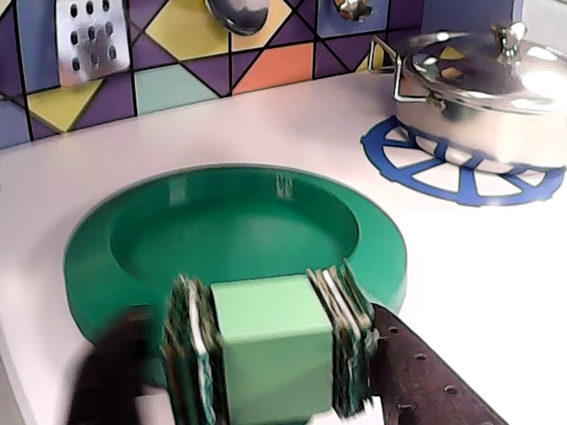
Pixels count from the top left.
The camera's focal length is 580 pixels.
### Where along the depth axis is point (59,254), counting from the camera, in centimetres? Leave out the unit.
22.1

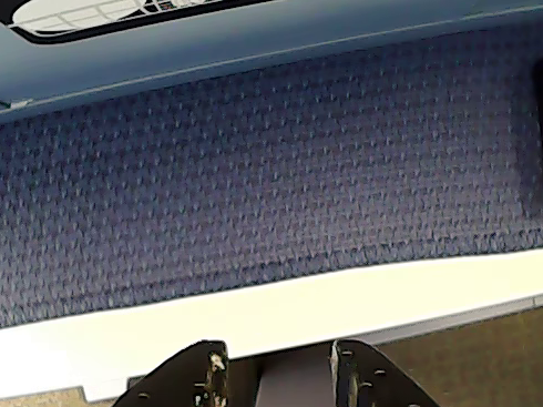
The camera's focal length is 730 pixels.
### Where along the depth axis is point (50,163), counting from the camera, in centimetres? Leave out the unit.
27.3

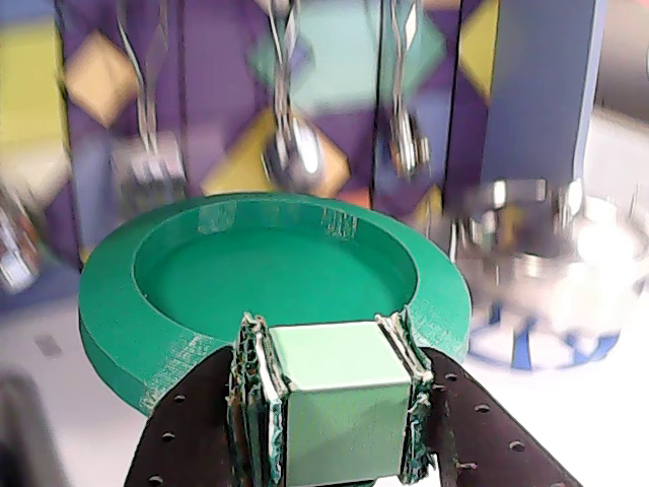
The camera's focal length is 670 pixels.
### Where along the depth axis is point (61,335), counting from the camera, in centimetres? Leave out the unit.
31.7

